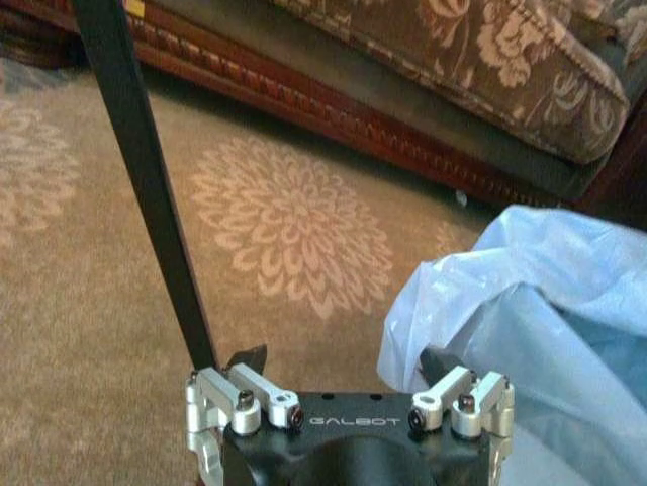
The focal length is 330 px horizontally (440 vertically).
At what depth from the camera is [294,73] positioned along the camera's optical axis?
72.9cm

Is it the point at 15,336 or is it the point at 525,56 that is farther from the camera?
the point at 525,56

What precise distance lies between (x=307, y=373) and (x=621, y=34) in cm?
125.3

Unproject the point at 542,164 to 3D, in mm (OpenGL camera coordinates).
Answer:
(685, 198, -1050)

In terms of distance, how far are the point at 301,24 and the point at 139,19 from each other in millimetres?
305

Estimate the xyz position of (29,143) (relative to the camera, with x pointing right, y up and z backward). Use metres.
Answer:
(-0.455, 0.119, -0.499)

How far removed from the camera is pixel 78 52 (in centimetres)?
65.5

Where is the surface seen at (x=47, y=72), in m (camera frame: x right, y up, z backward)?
(-0.531, 0.247, -0.619)

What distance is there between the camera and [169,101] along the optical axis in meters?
0.746

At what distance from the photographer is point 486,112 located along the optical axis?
2.636 feet

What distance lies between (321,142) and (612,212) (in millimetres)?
682

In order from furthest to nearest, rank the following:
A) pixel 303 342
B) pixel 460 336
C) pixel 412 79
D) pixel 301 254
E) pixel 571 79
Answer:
pixel 571 79 → pixel 412 79 → pixel 301 254 → pixel 303 342 → pixel 460 336

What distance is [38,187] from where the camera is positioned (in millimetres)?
459

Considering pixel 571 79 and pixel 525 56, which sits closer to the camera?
pixel 525 56

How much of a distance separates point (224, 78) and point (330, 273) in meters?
0.380

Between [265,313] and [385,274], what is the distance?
304mm

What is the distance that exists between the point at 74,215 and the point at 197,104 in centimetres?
40.1

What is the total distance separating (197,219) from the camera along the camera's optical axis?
0.560m

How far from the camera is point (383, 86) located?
79.5cm

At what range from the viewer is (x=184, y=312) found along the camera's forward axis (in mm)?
246

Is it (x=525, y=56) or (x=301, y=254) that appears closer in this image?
(x=301, y=254)

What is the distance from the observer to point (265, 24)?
664mm

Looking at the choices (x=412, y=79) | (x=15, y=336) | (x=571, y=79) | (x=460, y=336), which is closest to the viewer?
(x=460, y=336)
